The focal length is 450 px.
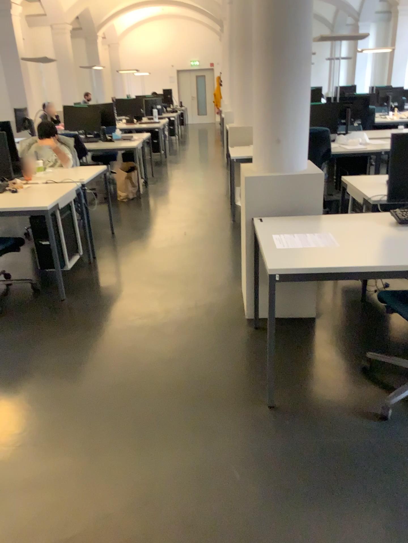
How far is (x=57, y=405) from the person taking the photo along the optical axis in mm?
2277

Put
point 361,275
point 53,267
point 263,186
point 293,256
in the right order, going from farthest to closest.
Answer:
point 53,267 > point 263,186 > point 293,256 > point 361,275

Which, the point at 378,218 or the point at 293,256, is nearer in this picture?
the point at 293,256

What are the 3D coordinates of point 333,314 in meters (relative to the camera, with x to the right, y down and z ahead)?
(0.89, 0.33, 3.08)

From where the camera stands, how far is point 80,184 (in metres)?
3.84

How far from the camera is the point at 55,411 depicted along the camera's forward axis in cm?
223

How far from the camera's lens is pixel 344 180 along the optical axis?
11.2ft

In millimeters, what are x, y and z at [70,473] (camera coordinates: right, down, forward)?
(-550, 859, 1865)

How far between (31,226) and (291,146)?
1.98 m

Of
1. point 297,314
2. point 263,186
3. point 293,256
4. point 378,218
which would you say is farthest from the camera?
point 297,314

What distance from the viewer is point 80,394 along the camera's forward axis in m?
2.35

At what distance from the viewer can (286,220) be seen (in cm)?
255

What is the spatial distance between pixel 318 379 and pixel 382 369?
37 cm

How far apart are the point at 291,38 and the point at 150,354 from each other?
196 centimetres

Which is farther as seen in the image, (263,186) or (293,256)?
(263,186)

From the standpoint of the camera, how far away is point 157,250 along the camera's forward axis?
14.5 ft

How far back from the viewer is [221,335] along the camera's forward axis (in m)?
2.87

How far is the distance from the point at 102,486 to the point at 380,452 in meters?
1.16

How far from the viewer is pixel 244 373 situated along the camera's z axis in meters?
2.48

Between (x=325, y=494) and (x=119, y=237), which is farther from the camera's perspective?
(x=119, y=237)

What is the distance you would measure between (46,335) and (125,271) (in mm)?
1116

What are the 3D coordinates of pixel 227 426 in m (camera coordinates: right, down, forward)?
(0.11, 0.75, 2.09)

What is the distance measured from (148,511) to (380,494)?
88 cm
